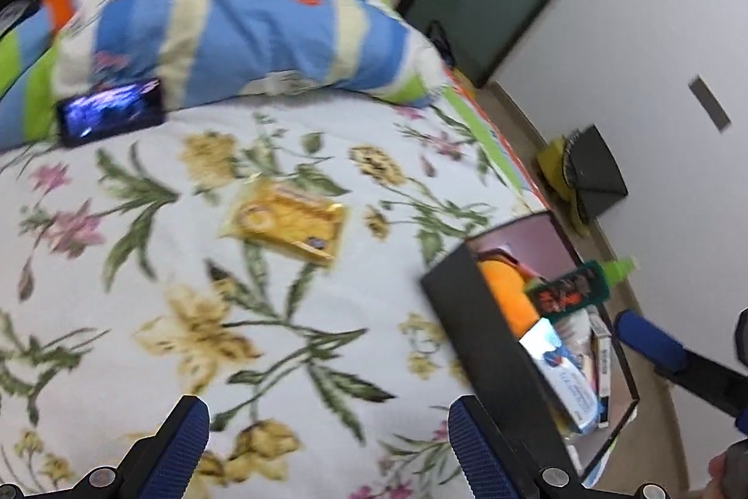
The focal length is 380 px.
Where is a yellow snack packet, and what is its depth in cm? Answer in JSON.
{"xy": [286, 222], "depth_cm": 44.0}
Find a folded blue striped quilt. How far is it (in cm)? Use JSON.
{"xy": [236, 3], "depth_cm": 37.7}
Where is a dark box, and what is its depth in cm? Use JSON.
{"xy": [493, 337], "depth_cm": 40.8}
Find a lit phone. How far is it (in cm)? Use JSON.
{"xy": [111, 112], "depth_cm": 40.6}
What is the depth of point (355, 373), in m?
0.42
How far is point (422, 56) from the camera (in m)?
0.56
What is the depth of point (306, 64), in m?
0.47
